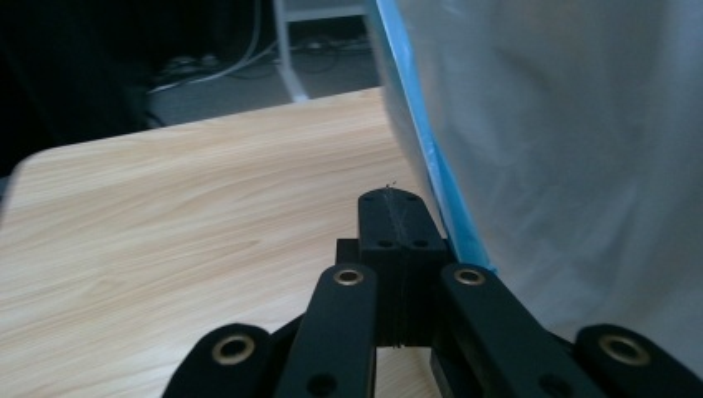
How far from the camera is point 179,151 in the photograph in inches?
13.04

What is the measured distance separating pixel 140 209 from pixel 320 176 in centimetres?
14.5

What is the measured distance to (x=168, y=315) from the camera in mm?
219

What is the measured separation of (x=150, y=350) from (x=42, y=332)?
0.220ft

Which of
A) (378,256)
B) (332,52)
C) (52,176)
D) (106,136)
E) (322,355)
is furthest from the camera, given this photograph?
(332,52)

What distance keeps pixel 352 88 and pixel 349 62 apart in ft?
0.892

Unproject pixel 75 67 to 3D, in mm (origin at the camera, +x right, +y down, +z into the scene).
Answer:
(-804, -386, 1038)

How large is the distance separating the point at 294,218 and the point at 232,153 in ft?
0.332

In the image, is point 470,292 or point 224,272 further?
point 224,272

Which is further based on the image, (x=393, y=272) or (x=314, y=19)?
(x=314, y=19)

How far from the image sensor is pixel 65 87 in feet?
3.401

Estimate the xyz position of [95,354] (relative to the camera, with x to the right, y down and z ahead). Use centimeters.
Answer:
(-14.5, 8.7, 20.2)

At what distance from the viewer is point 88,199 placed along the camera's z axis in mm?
284

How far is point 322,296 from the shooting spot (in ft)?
0.224

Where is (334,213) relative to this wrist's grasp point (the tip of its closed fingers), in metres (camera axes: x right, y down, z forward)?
(-0.024, 0.003, 0.169)

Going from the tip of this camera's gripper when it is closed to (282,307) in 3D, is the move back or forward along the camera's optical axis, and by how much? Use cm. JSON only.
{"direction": "forward", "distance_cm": 11.2}

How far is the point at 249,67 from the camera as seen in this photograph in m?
1.808

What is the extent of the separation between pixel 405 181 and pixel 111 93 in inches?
48.12

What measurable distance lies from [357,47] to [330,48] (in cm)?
15.1

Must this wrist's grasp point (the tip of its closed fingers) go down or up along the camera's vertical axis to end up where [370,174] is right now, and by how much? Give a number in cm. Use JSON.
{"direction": "up", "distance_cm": 2.9}

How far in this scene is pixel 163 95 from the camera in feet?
5.293

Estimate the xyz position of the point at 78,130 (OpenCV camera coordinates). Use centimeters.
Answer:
(-85.4, -21.8, 111.5)

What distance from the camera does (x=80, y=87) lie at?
1.070 meters

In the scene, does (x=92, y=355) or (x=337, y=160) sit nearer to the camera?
(x=92, y=355)

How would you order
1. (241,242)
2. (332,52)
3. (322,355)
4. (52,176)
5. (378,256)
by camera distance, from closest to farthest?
(322,355) → (378,256) → (241,242) → (52,176) → (332,52)

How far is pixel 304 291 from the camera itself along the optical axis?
0.234 m

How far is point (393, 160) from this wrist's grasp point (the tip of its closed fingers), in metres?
0.224
